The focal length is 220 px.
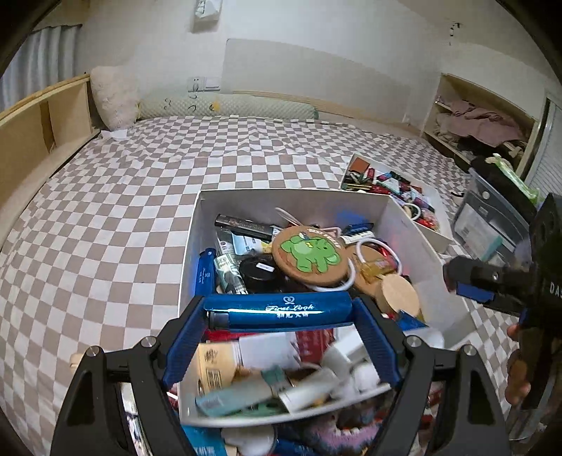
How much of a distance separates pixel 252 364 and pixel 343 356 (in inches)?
2.93

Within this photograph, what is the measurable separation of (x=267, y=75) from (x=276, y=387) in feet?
3.900

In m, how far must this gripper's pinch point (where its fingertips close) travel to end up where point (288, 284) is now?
0.103

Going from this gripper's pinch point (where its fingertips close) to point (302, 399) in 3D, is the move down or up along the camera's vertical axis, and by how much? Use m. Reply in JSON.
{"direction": "down", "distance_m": 0.082}

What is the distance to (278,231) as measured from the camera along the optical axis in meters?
0.299

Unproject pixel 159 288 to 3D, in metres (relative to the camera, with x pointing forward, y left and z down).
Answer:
(0.275, 0.175, 0.071)

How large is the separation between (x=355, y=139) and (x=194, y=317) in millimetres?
986

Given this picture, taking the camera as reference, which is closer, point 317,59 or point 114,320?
point 114,320

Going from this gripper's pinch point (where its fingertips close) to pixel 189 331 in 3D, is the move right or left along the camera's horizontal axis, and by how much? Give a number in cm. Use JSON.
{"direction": "left", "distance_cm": 4.0}

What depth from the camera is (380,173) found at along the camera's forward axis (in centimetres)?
60.2

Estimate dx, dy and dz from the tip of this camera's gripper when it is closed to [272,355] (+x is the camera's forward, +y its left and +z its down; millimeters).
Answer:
(27, 5, 58)

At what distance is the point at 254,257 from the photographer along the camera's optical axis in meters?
0.260

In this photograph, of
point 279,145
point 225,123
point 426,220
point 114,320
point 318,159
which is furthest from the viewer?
point 225,123

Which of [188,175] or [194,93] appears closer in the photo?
[188,175]

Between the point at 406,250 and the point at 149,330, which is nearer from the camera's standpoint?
the point at 149,330

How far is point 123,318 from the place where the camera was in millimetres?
227

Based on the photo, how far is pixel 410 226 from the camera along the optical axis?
286 mm

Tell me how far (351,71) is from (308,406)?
4.453 feet

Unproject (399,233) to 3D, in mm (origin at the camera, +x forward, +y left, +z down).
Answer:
(308, -194, -12)

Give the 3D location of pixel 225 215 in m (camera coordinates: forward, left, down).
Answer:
(0.287, 0.074, -0.034)

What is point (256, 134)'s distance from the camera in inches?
27.96

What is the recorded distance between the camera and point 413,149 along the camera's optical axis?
941 mm

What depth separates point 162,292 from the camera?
0.273 metres

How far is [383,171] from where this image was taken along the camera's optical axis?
604 mm

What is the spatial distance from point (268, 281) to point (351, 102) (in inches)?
48.98

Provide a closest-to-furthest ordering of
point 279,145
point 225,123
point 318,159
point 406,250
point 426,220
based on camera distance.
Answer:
point 406,250, point 426,220, point 318,159, point 279,145, point 225,123

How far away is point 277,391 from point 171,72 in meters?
1.233
